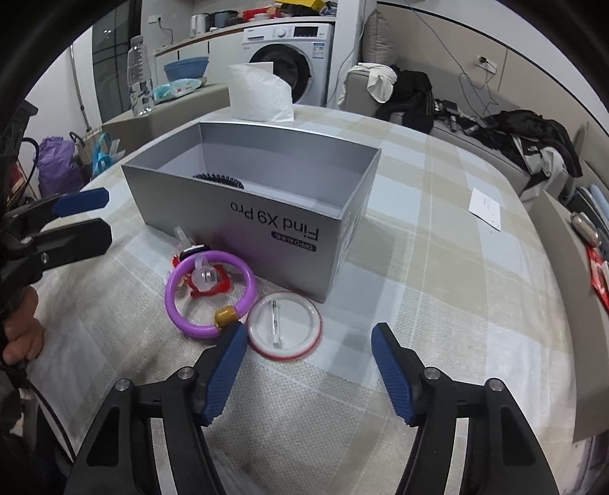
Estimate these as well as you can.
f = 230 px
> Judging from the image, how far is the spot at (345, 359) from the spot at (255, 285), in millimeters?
~65 mm
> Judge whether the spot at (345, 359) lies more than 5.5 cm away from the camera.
Yes.
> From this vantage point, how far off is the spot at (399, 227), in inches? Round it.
About 8 in from the camera.
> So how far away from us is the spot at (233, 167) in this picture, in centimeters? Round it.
Looks like 22 cm.
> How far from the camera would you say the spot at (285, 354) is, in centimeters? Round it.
Its depth is about 12 cm.
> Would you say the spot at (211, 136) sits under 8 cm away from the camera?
No.
